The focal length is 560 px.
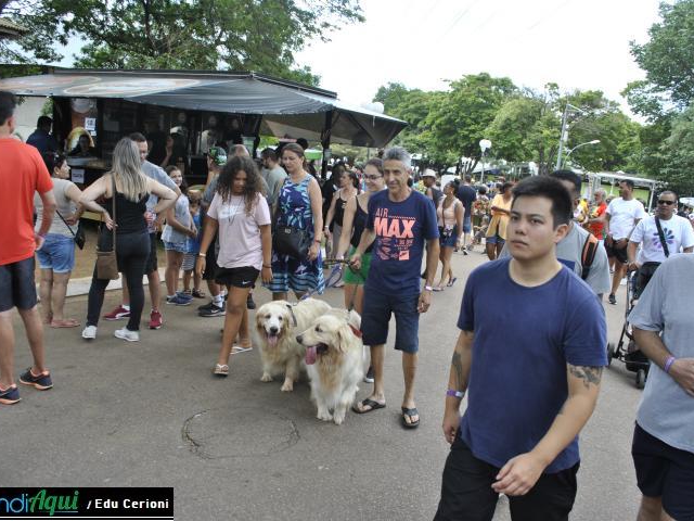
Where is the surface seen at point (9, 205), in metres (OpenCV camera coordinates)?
(-2.36, -0.38, 3.94)

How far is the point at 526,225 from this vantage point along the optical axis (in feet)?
6.47

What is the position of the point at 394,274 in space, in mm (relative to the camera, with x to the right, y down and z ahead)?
(356, 102, 4182)

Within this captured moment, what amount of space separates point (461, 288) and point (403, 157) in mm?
6004

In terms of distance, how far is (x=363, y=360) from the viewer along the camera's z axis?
4.49 metres

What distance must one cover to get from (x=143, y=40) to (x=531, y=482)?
19.9 m

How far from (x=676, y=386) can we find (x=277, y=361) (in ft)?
10.6

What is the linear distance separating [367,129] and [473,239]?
5923 mm

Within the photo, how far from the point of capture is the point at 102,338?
18.5 ft

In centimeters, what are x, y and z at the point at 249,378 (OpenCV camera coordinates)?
(-87, 105, 500)

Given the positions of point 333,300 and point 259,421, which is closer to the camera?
point 259,421

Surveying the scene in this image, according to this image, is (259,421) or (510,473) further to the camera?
(259,421)

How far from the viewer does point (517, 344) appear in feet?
6.37

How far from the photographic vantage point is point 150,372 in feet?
16.1

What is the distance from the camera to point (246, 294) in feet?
16.3

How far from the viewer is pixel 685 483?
7.35 ft

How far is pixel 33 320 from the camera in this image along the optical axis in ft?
13.6

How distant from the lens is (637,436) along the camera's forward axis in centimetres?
247

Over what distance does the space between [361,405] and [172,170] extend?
450cm

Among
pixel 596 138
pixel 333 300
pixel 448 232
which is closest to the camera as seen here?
pixel 333 300

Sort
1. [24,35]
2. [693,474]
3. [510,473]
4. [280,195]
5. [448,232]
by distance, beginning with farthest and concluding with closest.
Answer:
[24,35]
[448,232]
[280,195]
[693,474]
[510,473]

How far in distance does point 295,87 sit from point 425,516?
930cm
